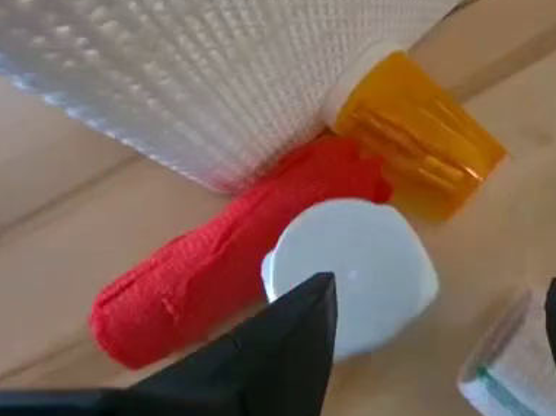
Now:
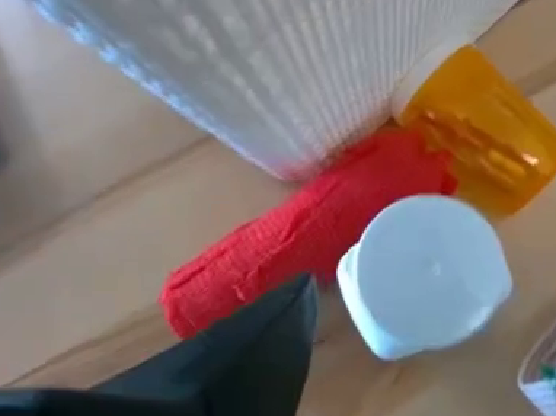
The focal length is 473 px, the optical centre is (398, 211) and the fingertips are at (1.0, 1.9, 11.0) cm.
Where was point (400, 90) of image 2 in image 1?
[331, 99]
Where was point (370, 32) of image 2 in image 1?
[284, 43]
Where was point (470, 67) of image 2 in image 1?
[401, 73]
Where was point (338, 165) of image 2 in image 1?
[270, 174]
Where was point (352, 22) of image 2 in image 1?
[261, 31]
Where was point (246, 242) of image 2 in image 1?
[177, 254]
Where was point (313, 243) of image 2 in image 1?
[245, 252]
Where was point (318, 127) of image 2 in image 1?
[241, 137]
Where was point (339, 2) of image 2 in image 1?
[240, 13]
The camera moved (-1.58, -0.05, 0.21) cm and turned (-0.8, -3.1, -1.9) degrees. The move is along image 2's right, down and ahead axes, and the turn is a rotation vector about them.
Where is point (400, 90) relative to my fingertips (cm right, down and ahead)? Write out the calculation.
In image 1: (331, 99)
Lens distortion: small
With the camera's turn undone = (331, 99) rotated by (0.8, 3.1, 1.9) degrees = (361, 91)
Disparity in x = 361 - 400 = -39 px
Pixels from centre = 361 - 398 = -37 px
Depth = (focal length × move right - pixels from centre × move ahead) / disparity = (473 × (-1.58) - (-37) × 0.21) / (-39) = (-747.34 - (-7.77)) / (-39) = -739.57 / (-39) = 19.0 cm
Right of the camera = (x - centre x) × depth / focal length = (400 - 398) × 19.0 / 473 = 0.1 cm
Down from the camera = (y - centre y) × depth / focal length = (90 - 211) × 19.0 / 473 = -4.9 cm
From the fingertips = (right, down, depth) - fingertips = (0.1, -4.9, 19.0) - (1.0, 1.9, 11.0) = (-0.9, -6.8, 8.0) cm
Is that point where the fingertips would close? no
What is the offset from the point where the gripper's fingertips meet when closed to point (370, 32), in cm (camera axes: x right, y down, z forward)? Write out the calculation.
In image 1: (284, 43)
Lens distortion: small
With the camera's turn undone = (284, 43) rotated by (0.8, 3.1, 1.9) degrees = (316, 34)
Disparity in x = 316 - 370 = -54 px
Pixels from centre = 316 - 398 = -82 px
Depth = (focal length × move right - pixels from centre × move ahead) / disparity = (473 × (-1.58) - (-82) × 0.21) / (-54) = (-747.34 - (-17.22)) / (-54) = -730.12 / (-54) = 13.5 cm
Right of the camera = (x - centre x) × depth / focal length = (370 - 398) × 13.5 / 473 = -0.8 cm
Down from the camera = (y - centre y) × depth / focal length = (32 - 211) × 13.5 / 473 = -5.1 cm
From the fingertips = (right, down, depth) - fingertips = (-0.8, -5.1, 13.5) - (1.0, 1.9, 11.0) = (-1.8, -7.0, 2.5) cm
Is that point where the fingertips would close? no
